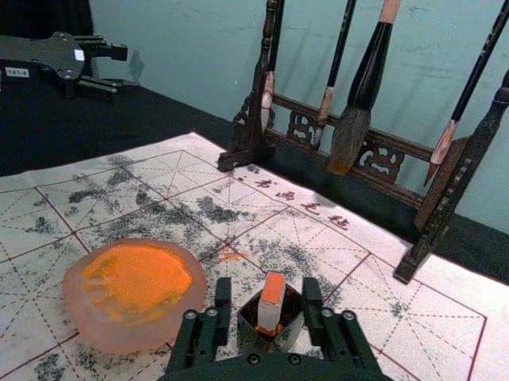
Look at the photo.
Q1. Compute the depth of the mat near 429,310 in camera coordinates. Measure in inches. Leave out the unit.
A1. 9.9

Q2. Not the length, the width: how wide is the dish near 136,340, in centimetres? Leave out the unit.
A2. 9.3

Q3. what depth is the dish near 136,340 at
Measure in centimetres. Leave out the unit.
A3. 19.0

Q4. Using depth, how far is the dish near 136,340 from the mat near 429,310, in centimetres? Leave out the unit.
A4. 22.3

